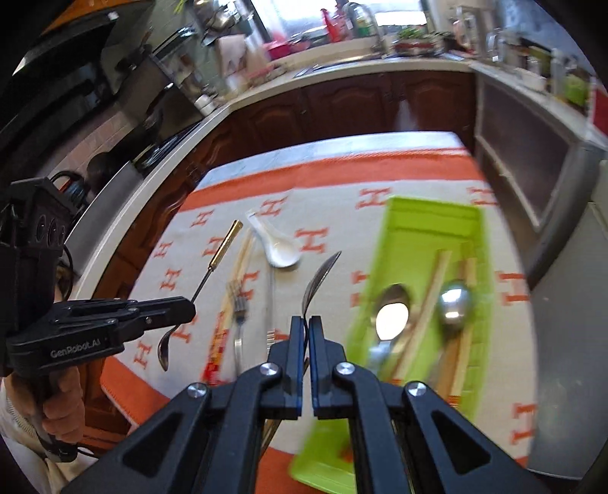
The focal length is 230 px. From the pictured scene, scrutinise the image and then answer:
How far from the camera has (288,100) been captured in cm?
81.6

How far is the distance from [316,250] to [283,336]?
0.388 ft

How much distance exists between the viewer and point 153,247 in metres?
0.586

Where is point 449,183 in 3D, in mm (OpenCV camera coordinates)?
(224, -121, 296)

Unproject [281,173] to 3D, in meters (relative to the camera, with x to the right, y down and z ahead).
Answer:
(-0.048, -0.182, 0.453)

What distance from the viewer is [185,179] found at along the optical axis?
0.688 meters

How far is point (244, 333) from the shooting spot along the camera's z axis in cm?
26.3

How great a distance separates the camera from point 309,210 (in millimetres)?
353

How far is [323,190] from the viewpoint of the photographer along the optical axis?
373 mm

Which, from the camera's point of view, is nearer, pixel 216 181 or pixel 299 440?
pixel 299 440

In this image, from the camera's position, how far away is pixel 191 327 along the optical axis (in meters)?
0.295

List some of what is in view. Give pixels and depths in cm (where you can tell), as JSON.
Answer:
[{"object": "steel spoon", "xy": [319, 277]}, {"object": "green tray", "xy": [429, 217], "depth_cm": 24.5}, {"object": "fork", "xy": [238, 308], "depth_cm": 28.7}, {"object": "white ceramic spoon", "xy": [276, 247], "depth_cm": 32.3}]

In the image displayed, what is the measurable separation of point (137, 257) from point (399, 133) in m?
0.735

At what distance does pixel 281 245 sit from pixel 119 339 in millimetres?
249

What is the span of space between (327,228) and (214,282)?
184 millimetres

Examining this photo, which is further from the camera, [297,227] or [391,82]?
[391,82]

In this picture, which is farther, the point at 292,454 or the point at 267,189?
the point at 267,189

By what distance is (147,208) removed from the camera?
55.0cm
